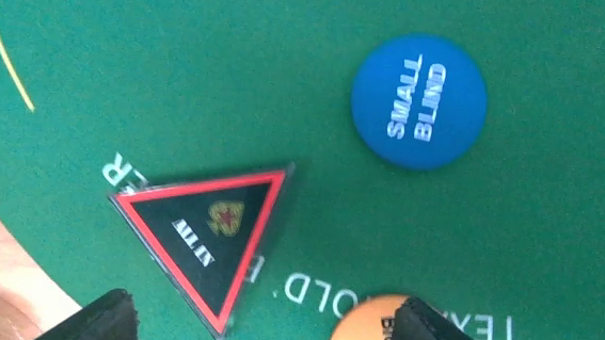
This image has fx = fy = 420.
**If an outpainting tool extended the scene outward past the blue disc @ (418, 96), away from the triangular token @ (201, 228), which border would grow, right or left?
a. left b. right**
b. right

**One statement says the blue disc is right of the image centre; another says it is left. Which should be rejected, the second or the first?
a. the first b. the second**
b. the second

